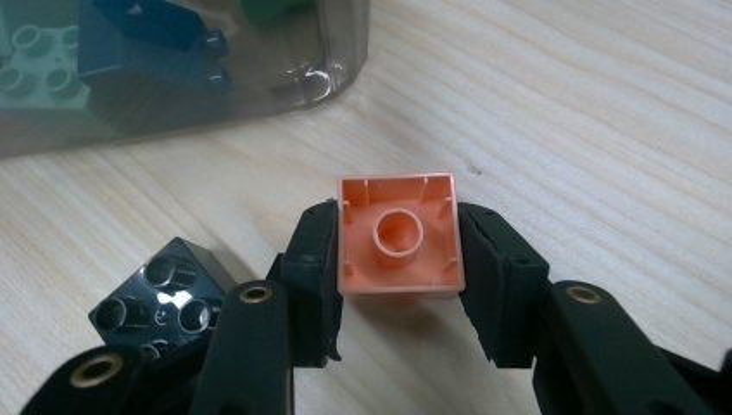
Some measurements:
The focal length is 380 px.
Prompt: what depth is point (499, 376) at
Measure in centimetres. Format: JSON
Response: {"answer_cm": 10.8}

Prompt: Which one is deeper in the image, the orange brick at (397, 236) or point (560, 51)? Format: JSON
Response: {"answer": "point (560, 51)"}

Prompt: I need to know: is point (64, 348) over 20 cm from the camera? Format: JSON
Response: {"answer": false}

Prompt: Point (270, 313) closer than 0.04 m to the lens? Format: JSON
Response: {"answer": false}

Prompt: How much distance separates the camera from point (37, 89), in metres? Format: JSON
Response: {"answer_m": 0.118}

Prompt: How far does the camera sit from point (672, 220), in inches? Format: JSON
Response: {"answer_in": 4.7}

